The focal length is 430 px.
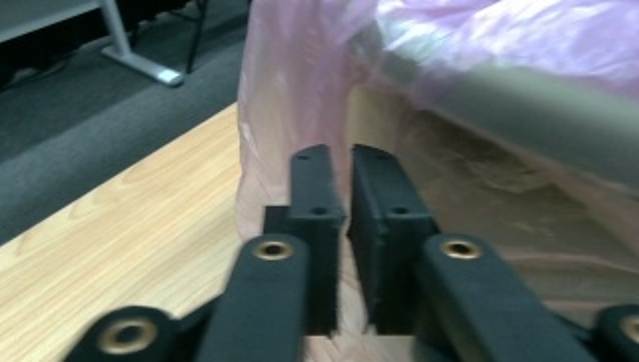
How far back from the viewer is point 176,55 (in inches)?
74.61

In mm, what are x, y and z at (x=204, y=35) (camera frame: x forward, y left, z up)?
(2060, 556, 705)

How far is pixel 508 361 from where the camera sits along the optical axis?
5.4 cm

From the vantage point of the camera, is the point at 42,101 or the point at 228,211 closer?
the point at 228,211

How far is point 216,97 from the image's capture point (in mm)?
1658

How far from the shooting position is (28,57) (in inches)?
69.16

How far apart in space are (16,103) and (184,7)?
917 millimetres

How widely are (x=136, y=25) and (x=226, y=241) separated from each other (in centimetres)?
201.6

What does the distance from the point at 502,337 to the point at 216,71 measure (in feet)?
6.134

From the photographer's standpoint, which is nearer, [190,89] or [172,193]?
[172,193]

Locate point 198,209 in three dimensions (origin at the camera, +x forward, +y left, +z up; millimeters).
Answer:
(320, 90, -21)

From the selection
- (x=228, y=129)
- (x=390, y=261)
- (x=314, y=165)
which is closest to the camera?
(x=390, y=261)

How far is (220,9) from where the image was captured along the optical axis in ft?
7.511

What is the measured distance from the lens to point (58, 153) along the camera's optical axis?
4.600 feet

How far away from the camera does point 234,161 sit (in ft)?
1.189

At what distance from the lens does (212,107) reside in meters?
1.604

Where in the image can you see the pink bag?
(524,21)

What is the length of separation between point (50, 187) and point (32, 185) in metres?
0.060
